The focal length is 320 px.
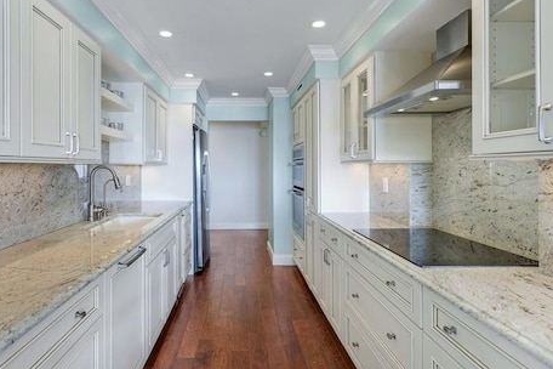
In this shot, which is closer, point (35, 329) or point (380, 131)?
point (35, 329)

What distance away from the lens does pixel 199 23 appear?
97.3 inches

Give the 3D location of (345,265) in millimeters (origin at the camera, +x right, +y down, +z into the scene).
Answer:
(482, 579, 2433)

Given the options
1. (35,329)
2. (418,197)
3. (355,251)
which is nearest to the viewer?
(35,329)

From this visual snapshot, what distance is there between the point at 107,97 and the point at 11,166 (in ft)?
2.99

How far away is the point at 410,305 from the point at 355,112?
1744 mm

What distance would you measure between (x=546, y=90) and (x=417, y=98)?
70cm

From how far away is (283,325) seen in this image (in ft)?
9.50

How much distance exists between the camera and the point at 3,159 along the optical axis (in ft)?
3.86

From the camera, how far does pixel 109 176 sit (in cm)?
308

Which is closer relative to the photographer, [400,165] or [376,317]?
[376,317]

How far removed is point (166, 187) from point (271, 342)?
7.65 ft

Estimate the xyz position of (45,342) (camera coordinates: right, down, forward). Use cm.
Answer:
(-76, 52, 100)

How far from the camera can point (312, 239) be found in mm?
3459

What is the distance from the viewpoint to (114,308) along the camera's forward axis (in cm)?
159

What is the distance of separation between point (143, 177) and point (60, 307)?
3.04 m

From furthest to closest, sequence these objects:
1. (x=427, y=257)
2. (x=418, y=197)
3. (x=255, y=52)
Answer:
(x=255, y=52)
(x=418, y=197)
(x=427, y=257)

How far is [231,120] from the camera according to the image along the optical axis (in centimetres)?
552

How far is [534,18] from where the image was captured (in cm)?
120

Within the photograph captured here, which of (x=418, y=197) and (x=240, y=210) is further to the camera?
(x=240, y=210)

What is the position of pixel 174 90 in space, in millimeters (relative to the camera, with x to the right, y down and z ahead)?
(-1392, -1270, 4075)

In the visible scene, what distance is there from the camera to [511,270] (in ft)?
4.95

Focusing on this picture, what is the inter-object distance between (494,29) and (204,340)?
8.87ft
